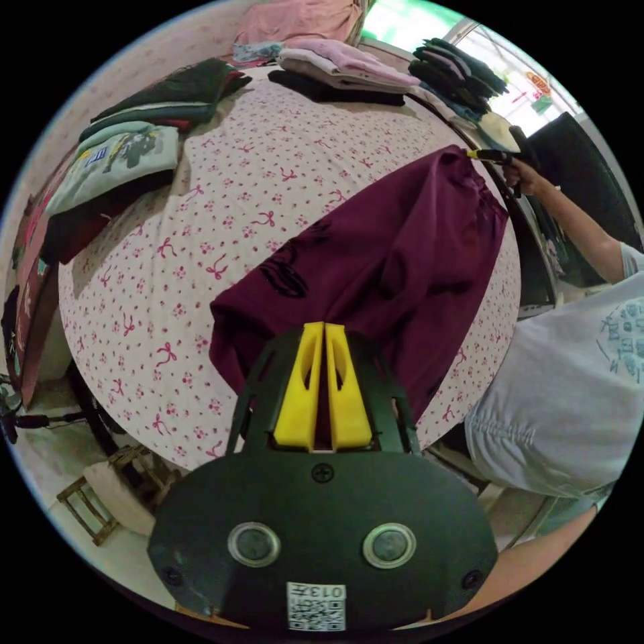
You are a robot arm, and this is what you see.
Prompt: the depth at the point at (280, 314)? Use millimetres. A rough figure will do. Don't use digits.
Response: Two hundred twenty millimetres

Prompt: Let me know the depth of the point at (180, 378). Use millimetres. A rough figure will do. Don't use digits.
Response: Two hundred four millimetres

Prompt: Report the depth value at the point at (261, 164). Use millimetres. A rough figure will do. Don't use digits.
Response: Two hundred forty-seven millimetres

